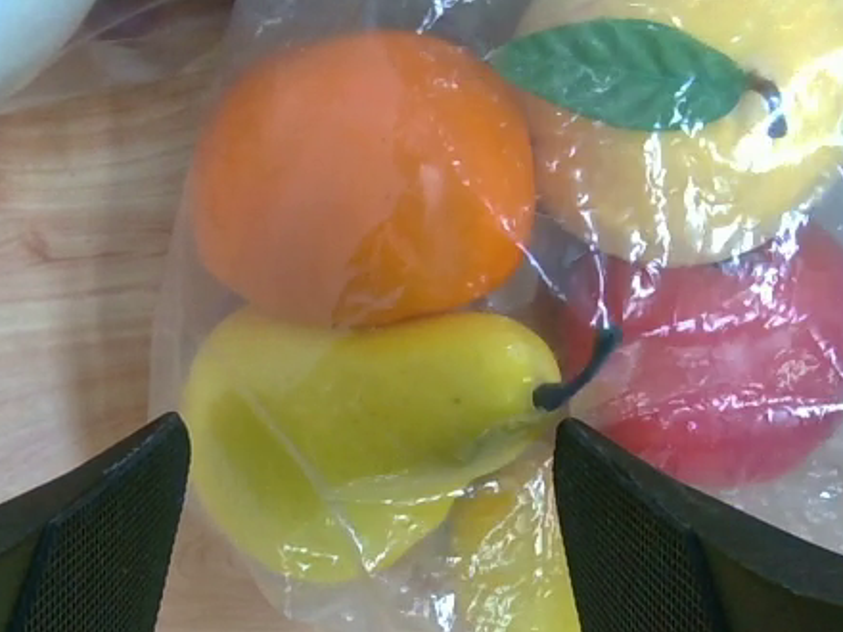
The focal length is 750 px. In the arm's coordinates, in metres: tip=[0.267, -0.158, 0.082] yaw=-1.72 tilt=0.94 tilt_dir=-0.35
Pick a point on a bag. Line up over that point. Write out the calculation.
Bag: at (606, 150)
Spot straight below the gripper: (368, 445)
Gap right in the picture ≈ 0.043 m
Gap up in the picture ≈ 0.058 m
Picture right, in the arm's axes = (cos(yaw), sin(yaw)) = (cos(-1.72), sin(-1.72)) = (-0.149, -0.989)
Picture up, in the arm's axes = (-sin(yaw), cos(yaw)) = (0.989, -0.149)
Move = gap right × picture right + gap up × picture up = 0.043 × (-0.149, -0.989) + 0.058 × (0.989, -0.149) = (0.051, -0.051) m
Target = tip + move = (0.267, -0.158) + (0.051, -0.051) = (0.318, -0.209) m
Length of the move = √(0.051² + (-0.051)²) = 0.072 m
Lined up already (within 0.02 m)? 0.072 ≥ 0.02, so no
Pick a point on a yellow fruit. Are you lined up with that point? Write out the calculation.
Yellow fruit: at (338, 441)
Spot straight below the gripper: (368, 445)
Gap right in the picture ≈ -0.005 m
Gap up in the picture ≈ 0.000 m
Picture right, in the arm's axes = (cos(yaw), sin(yaw)) = (cos(-1.72), sin(-1.72)) = (-0.149, -0.989)
Picture up, in the arm's axes = (-sin(yaw), cos(yaw)) = (0.989, -0.149)
Move = gap right × picture right + gap up × picture up = -0.005 × (-0.149, -0.989) + 0.000 × (0.989, -0.149) = (0.001, 0.005) m
Target = tip + move = (0.267, -0.158) + (0.001, 0.005) = (0.268, -0.153) m
Length of the move = √(0.001² + 0.005²) = 0.005 m
Lined up (within 0.02 m)? 0.005 < 0.02, so yes
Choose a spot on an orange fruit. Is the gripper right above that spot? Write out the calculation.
Orange fruit: at (364, 192)
Spot straight below the gripper: (368, 445)
Gap right in the picture ≈ -0.002 m
Gap up in the picture ≈ 0.049 m
Picture right, in the arm's axes = (cos(yaw), sin(yaw)) = (cos(-1.72), sin(-1.72)) = (-0.149, -0.989)
Picture up, in the arm's axes = (-sin(yaw), cos(yaw)) = (0.989, -0.149)
Move = gap right × picture right + gap up × picture up = -0.002 × (-0.149, -0.989) + 0.049 × (0.989, -0.149) = (0.049, -0.005) m
Target = tip + move = (0.267, -0.158) + (0.049, -0.005) = (0.316, -0.163) m
Length of the move = √(0.049² + (-0.005)²) = 0.049 m
Lined up (within 0.02 m)? 0.049 ≥ 0.02, so no
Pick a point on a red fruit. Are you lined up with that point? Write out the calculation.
Red fruit: at (734, 374)
Spot straight below the gripper: (368, 445)
Gap right in the picture ≈ 0.077 m
Gap up in the picture ≈ 0.015 m
Picture right, in the arm's axes = (cos(yaw), sin(yaw)) = (cos(-1.72), sin(-1.72)) = (-0.149, -0.989)
Picture up, in the arm's axes = (-sin(yaw), cos(yaw)) = (0.989, -0.149)
Move = gap right × picture right + gap up × picture up = 0.077 × (-0.149, -0.989) + 0.015 × (0.989, -0.149) = (0.003, -0.078) m
Target = tip + move = (0.267, -0.158) + (0.003, -0.078) = (0.270, -0.236) m
Length of the move = √(0.003² + (-0.078)²) = 0.078 m
Lined up (within 0.02 m)? 0.078 ≥ 0.02, so no
